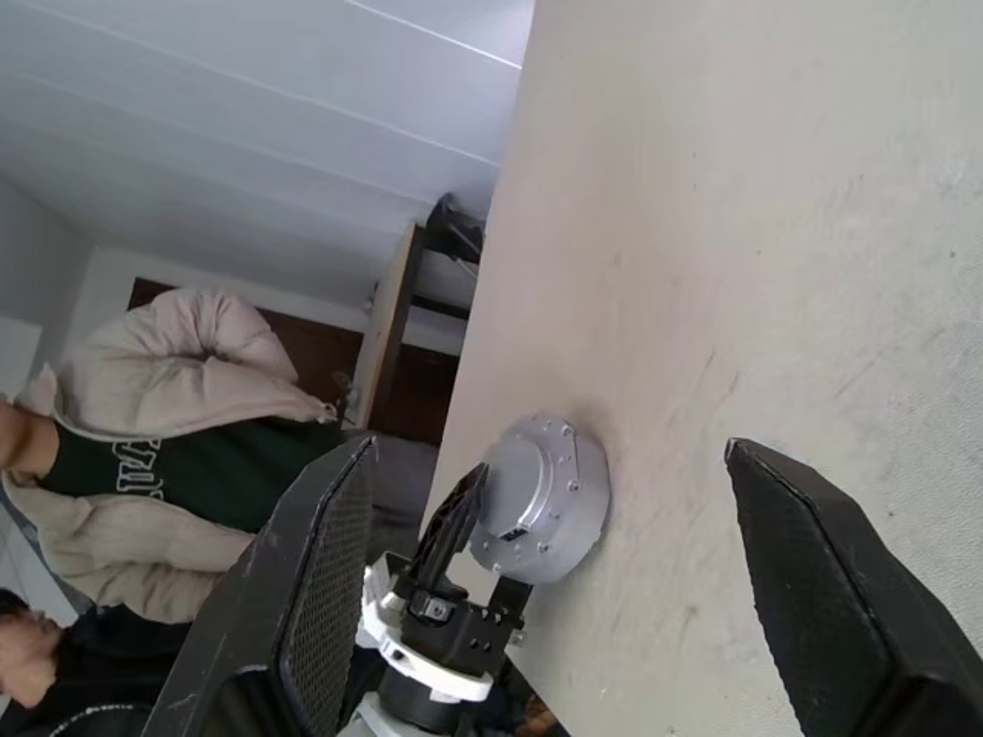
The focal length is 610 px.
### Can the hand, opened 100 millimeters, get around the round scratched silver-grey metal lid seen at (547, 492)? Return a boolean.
True

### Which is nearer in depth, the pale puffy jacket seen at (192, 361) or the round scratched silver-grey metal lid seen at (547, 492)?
The round scratched silver-grey metal lid

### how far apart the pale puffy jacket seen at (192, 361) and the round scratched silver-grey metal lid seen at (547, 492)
105.3 centimeters

